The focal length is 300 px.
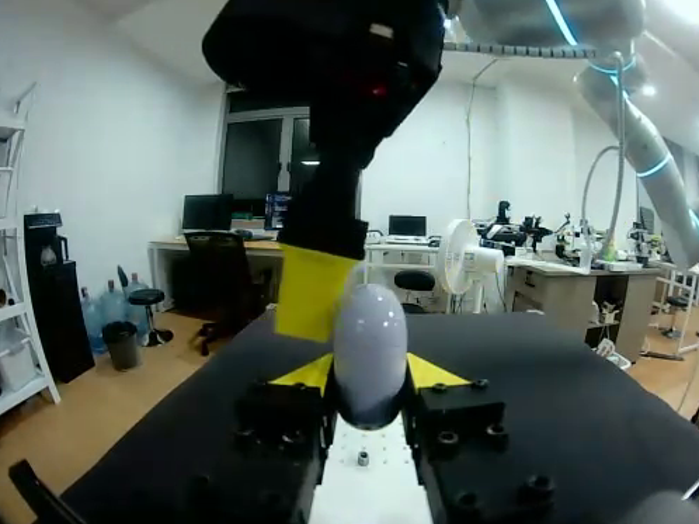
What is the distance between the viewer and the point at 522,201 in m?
2.382

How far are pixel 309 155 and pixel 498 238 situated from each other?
6.843ft

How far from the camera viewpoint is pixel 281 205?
239.6cm

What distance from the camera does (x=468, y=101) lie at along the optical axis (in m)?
2.470

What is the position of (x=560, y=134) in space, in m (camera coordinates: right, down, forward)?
(2.113, -1.266, 2.204)

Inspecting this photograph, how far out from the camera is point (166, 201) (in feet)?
7.877

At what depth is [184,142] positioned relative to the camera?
252.7 centimetres

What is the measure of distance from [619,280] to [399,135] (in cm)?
226.7

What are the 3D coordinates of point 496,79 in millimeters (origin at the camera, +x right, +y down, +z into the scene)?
(1474, -1850, 2313)

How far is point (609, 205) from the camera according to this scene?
2.241 metres

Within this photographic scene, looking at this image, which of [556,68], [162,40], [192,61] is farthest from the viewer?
[192,61]

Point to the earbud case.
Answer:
(369, 349)

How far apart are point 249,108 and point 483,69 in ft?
8.324

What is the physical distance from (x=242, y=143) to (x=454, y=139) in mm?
2283

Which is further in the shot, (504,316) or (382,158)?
(382,158)

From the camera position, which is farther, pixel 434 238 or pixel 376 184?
pixel 376 184

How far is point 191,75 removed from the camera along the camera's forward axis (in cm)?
233.7

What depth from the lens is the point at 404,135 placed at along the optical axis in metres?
2.620
